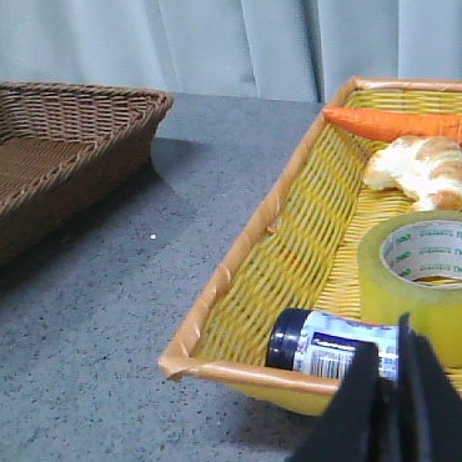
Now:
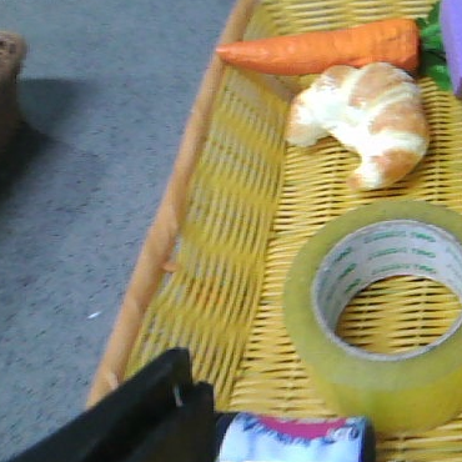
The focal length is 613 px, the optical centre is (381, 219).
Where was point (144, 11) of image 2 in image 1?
[254, 110]
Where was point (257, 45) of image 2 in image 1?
[353, 112]
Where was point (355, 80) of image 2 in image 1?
[422, 143]
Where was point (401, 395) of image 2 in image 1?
[443, 313]
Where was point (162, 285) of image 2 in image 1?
[265, 238]
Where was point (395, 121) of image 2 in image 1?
[449, 172]
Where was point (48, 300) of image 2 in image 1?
[154, 265]
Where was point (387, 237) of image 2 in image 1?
[438, 235]
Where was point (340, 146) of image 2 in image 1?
[401, 195]
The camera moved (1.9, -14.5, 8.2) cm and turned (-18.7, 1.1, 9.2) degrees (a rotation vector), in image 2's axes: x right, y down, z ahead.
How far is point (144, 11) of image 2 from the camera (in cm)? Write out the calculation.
In image 1: (254, 110)
Lens distortion: small
Corrected for the turn = (254, 110) rotated by (18.7, -1.1, -9.2) degrees = (191, -91)
Disparity in y = -91 - 11 = -102 px
Pixels from centre = -91 - 219 = -310 px
Depth = (focal length * move down - pixels from centre * move ahead) / disparity = (613 * (-14.5) - (-310) * 8.2) / (-102) = (-8888.5 - (-2542)) / (-102) = -6346.5 / (-102) = 62.2 cm
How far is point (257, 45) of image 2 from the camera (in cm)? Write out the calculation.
In image 1: (353, 112)
Lens distortion: small
Corrected for the turn = (353, 112) rotated by (18.7, -1.1, -9.2) degrees = (301, -107)
Disparity in y = -107 - 45 = -152 px
Pixels from centre = -107 - 219 = -326 px
Depth = (focal length * move down - pixels from centre * move ahead) / disparity = (613 * (-14.5) - (-326) * 8.2) / (-152) = (-8888.5 - (-2673.2)) / (-152) = -6215.3 / (-152) = 40.9 cm
